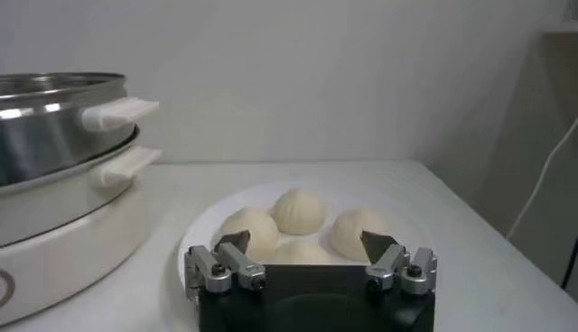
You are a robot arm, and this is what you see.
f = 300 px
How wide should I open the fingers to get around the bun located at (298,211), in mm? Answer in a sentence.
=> The real width of the bun located at (298,211) is roughly 75 mm.
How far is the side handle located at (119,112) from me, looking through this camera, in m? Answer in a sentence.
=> Along the camera's viewing axis, the side handle located at (119,112) is 0.29 m out.
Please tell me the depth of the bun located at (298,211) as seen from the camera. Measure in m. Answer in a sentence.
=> The bun located at (298,211) lies at roughly 0.40 m from the camera.
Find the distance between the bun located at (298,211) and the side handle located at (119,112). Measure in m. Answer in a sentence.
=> As the crow flies, the bun located at (298,211) to the side handle located at (119,112) is 0.24 m.
